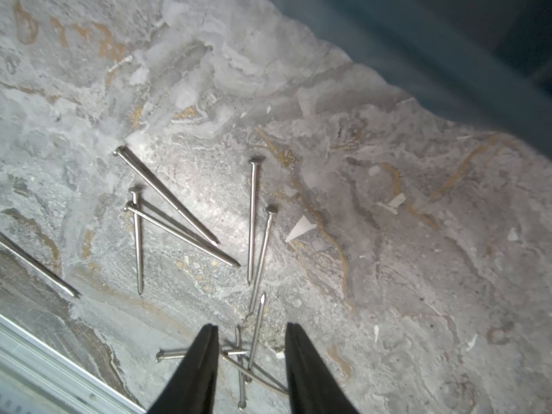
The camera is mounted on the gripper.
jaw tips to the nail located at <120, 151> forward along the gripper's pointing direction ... 6 cm
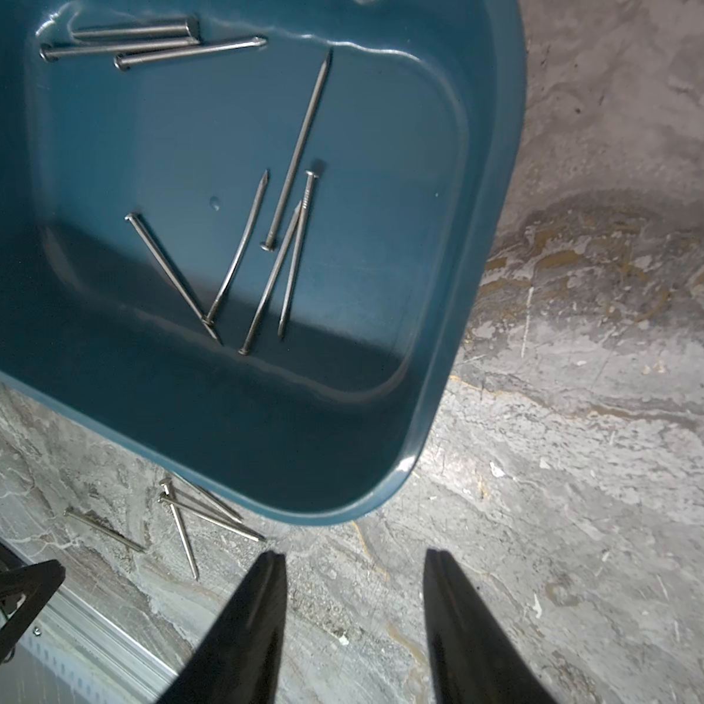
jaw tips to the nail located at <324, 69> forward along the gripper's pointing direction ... 14 cm
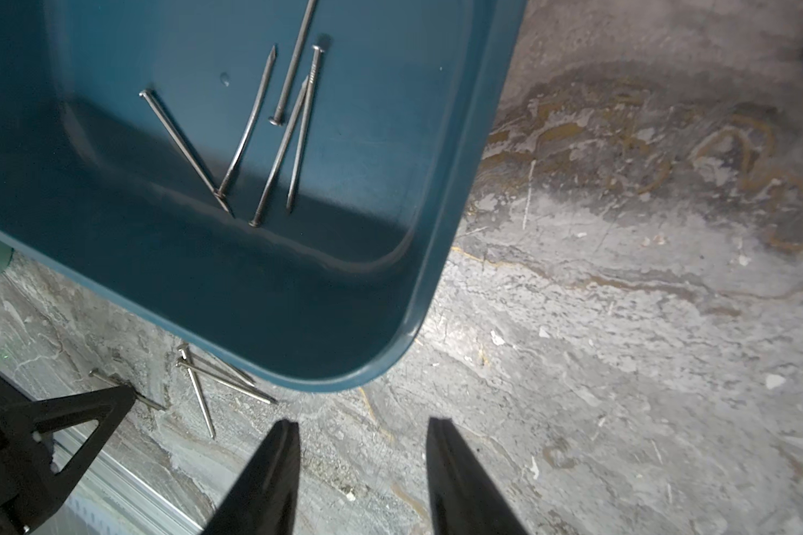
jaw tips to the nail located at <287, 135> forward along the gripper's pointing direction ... 13 cm
